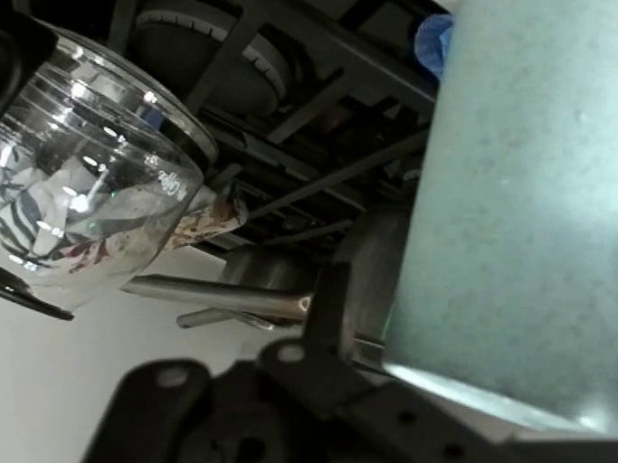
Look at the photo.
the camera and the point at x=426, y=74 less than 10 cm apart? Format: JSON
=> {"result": false}
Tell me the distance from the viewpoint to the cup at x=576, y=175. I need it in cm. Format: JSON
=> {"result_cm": 12.1}
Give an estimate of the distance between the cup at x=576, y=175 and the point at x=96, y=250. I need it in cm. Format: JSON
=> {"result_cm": 32.9}
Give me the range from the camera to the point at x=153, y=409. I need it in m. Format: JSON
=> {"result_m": 0.105}
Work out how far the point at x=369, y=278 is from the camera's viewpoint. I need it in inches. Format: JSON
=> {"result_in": 15.3}
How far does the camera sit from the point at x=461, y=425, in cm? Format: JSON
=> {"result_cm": 8.8}
